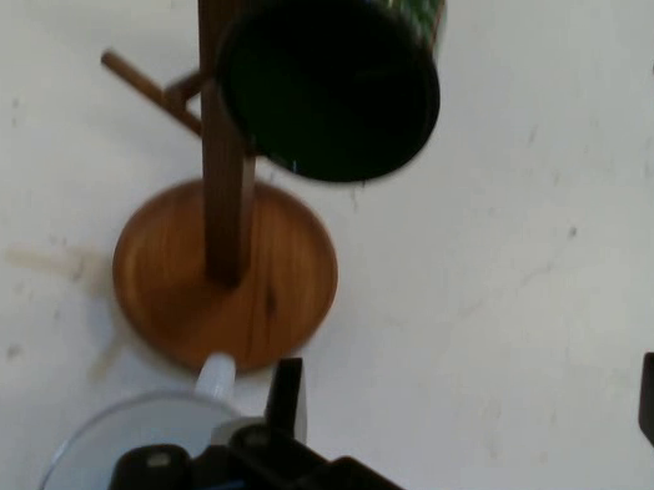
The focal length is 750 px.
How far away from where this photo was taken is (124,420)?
353 millimetres

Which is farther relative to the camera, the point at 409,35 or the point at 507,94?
the point at 507,94

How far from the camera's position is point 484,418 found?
0.472 meters

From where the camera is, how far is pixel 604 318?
52.3 centimetres

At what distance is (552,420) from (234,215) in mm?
236

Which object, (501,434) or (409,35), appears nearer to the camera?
(409,35)

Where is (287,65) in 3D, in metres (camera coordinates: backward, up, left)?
(-0.313, 0.075, 0.016)

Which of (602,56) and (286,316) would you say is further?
(602,56)

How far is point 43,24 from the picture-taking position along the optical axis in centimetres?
63.7

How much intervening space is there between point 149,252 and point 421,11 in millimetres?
275

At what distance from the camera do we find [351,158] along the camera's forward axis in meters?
0.322

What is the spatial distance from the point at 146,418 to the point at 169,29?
15.78 inches

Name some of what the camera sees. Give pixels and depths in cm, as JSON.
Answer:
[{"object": "green mug", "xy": [331, 66], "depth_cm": 31.3}]

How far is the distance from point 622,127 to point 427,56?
1.355 ft

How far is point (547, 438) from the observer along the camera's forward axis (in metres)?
0.468

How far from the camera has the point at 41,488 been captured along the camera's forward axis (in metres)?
0.331

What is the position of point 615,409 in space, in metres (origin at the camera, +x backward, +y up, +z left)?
(-0.484, -0.105, -0.184)

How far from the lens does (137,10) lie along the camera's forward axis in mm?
659
